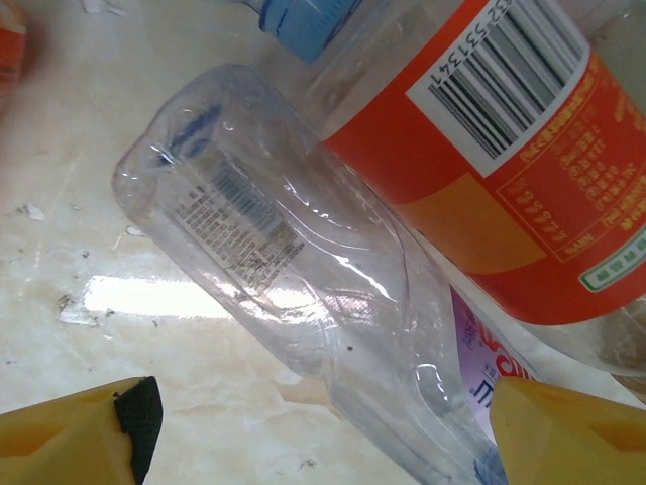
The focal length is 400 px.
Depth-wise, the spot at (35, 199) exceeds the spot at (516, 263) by 2.3 in.
